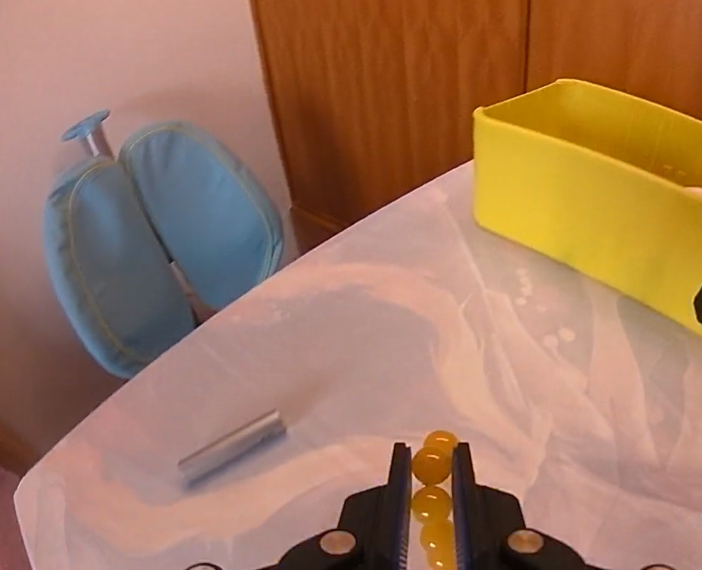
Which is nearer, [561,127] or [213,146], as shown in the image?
[561,127]

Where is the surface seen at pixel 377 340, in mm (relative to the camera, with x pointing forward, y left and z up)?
(349, -21, -44)

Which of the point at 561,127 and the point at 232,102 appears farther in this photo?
the point at 232,102

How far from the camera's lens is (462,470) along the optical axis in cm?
9.6

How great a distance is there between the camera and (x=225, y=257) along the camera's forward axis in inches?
31.81

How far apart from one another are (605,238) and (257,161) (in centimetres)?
104.8

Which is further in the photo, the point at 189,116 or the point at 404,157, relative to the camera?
the point at 189,116

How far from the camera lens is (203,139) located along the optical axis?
73.3 cm

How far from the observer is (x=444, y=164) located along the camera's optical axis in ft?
2.592

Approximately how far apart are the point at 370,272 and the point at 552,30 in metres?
0.455

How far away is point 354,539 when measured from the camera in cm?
7.3

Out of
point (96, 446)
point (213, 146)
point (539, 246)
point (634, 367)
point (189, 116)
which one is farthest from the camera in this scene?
point (189, 116)

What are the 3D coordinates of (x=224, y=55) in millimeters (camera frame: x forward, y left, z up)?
(985, 339, 585)

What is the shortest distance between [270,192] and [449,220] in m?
0.912

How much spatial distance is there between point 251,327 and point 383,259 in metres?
0.140

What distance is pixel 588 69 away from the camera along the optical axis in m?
0.504

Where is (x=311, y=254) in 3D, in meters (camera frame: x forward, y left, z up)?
(0.451, 0.041, 0.031)

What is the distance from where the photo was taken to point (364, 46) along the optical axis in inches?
30.47

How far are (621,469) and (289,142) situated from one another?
3.740 ft

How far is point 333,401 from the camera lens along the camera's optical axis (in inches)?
12.26

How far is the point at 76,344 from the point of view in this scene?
100.0 cm

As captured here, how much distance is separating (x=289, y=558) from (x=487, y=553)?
37 mm

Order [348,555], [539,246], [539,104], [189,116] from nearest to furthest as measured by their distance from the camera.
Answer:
[348,555] → [539,246] → [539,104] → [189,116]
